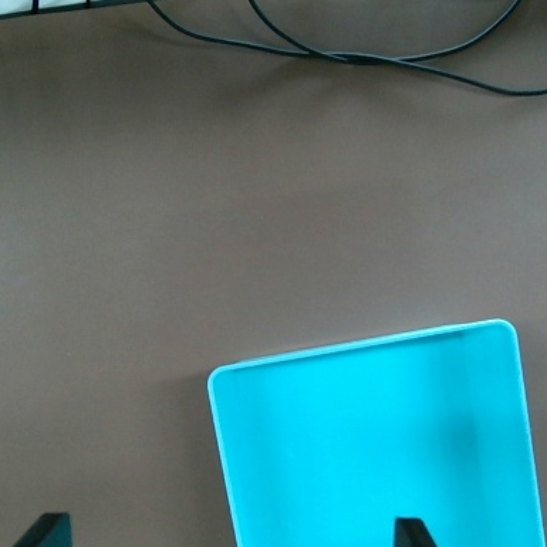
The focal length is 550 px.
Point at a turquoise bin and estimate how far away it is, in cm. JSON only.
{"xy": [344, 439], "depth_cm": 52.3}
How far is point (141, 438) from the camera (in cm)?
53.0
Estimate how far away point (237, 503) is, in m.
0.46
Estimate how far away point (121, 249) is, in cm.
52.0
